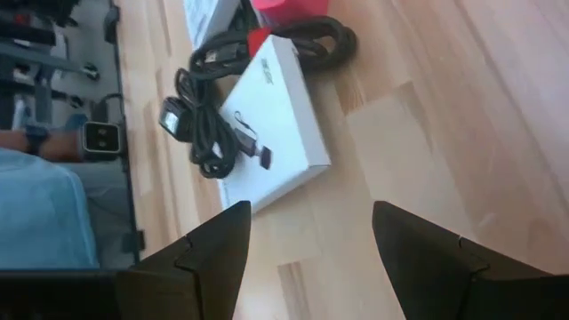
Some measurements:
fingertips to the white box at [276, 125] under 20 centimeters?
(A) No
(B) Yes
B
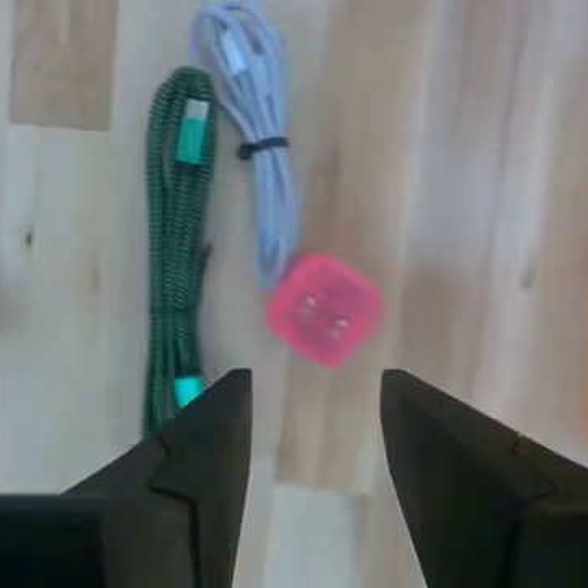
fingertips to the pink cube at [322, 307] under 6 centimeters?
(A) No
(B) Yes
A
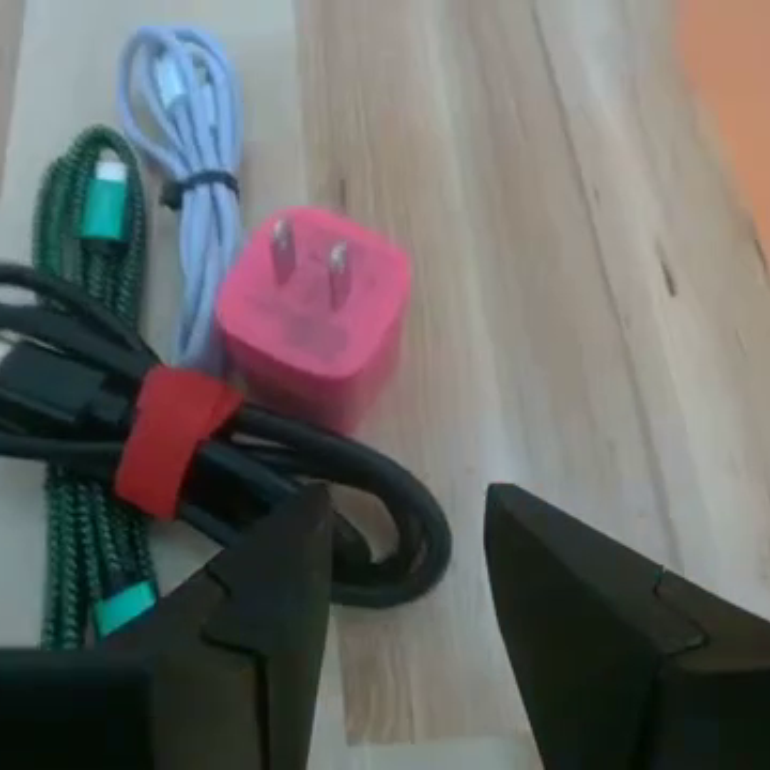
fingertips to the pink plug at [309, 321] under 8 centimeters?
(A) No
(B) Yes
B
